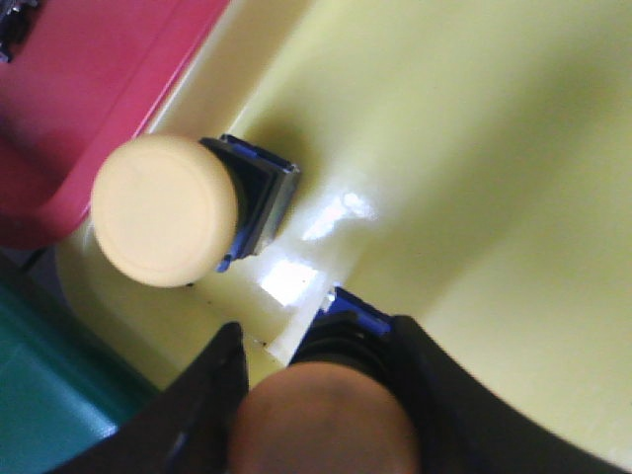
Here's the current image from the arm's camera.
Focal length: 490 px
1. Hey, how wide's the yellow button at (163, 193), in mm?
Approx. 38 mm
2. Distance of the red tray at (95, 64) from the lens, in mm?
Approx. 202 mm
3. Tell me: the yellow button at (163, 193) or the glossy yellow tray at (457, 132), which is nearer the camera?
The yellow button
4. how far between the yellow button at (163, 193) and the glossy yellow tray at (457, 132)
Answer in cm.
Approx. 11.1 cm
